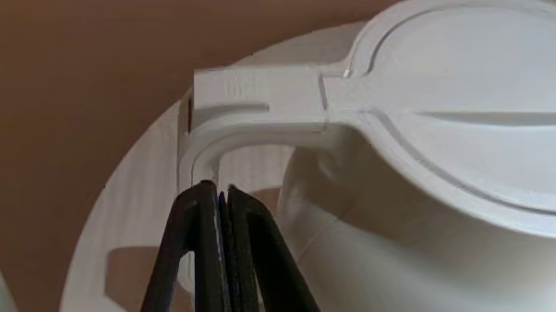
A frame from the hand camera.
Question: The spot at (149, 57) nearer to the lens than the spot at (333, 120)?
Answer: No

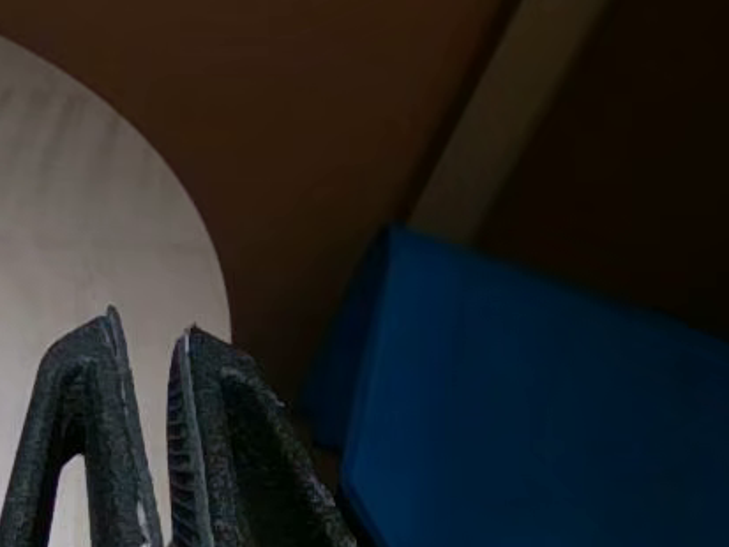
Question: The spot at (239, 16) nearer to the lens than the spot at (16, 168)?
Answer: No

